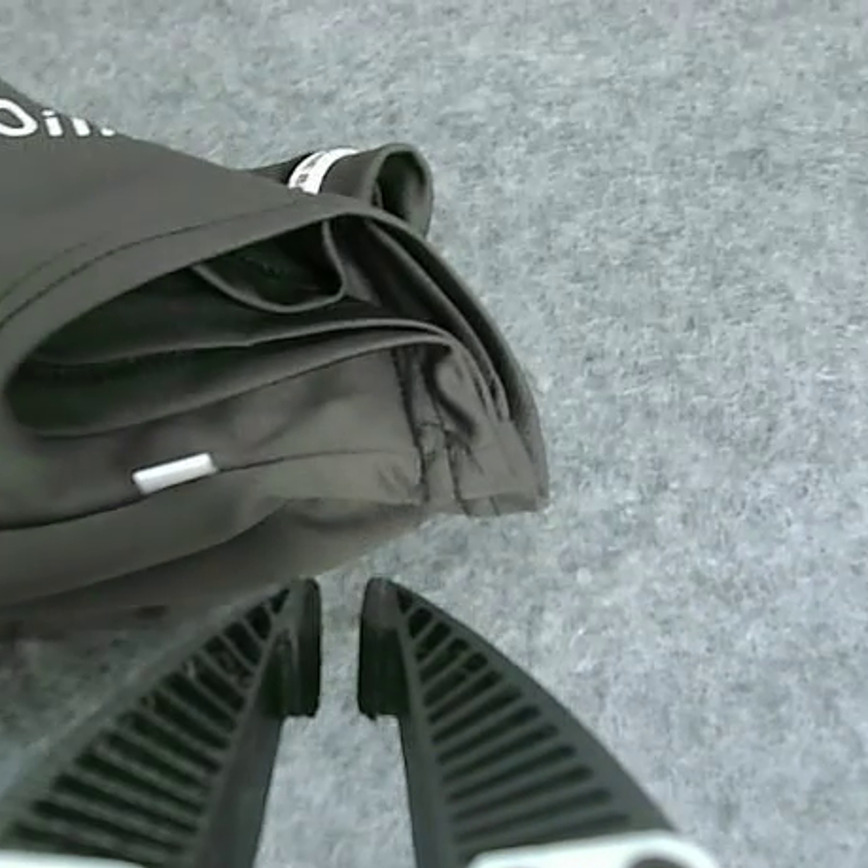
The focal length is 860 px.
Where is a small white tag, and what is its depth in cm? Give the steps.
Position in the image: (171, 471)
Opposite edges: (134, 484), (212, 463)
Size in pixels = √((212 - 134)² + (484 - 463)²) = 81 px
True size ≈ 1.4 cm
Distance = focal length × true size / size in pixels = 860 × 1.4 / 81 = 14.9 cm
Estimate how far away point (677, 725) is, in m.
0.192
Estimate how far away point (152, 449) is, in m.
0.149
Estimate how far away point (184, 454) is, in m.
0.150
